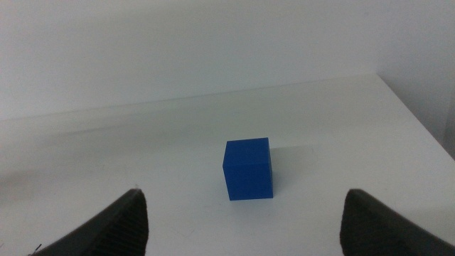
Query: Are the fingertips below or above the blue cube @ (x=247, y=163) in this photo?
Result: Below.
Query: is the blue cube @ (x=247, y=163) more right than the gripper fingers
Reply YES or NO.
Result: YES.
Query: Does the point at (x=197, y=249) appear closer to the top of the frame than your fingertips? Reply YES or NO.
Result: NO.
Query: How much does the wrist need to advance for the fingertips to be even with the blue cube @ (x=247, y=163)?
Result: Approx. 197 millimetres.
